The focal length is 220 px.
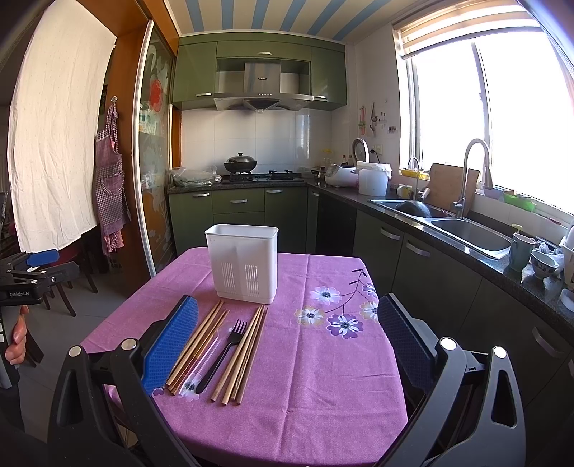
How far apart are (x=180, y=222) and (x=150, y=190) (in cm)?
51.0

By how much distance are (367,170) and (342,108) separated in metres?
1.214

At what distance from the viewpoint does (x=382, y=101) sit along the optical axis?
59.73 inches

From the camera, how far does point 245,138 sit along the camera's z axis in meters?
2.229

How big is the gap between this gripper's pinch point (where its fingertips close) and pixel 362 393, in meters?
0.252

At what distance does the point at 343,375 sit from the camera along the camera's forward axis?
285 mm

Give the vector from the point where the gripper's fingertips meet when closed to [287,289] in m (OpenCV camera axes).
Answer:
(0.005, 0.089, 0.392)

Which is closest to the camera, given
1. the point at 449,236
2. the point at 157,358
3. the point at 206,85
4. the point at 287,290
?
the point at 157,358

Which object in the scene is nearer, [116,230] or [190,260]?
[190,260]

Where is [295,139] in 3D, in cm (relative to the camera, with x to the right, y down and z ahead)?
(11.3, -111.4, 235.3)

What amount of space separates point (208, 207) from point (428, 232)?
171.1 centimetres

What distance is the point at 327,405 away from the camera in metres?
0.237

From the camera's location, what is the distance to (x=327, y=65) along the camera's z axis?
5.734 feet

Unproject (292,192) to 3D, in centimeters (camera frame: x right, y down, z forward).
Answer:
(6.4, -40.6, 198.7)

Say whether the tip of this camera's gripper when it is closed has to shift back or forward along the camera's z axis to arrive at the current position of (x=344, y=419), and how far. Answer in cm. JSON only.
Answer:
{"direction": "forward", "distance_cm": 8.2}

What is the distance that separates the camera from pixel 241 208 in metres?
1.946

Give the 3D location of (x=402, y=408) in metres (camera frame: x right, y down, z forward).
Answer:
(0.167, 0.244, 0.209)

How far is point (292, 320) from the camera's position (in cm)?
41.5

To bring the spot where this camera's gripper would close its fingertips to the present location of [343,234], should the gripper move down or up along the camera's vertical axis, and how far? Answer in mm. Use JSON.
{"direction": "up", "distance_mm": 53}

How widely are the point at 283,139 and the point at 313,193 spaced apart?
35.37 inches

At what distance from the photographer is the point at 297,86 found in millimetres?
2110

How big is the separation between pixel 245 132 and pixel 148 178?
1247 millimetres

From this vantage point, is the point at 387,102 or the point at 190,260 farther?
the point at 387,102

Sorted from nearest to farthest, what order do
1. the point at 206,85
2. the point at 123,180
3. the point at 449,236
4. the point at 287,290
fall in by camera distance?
1. the point at 287,290
2. the point at 449,236
3. the point at 123,180
4. the point at 206,85

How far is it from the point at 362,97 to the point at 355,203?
1.378 m

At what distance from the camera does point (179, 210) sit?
5.971ft

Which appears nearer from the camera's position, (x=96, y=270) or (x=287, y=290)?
(x=287, y=290)
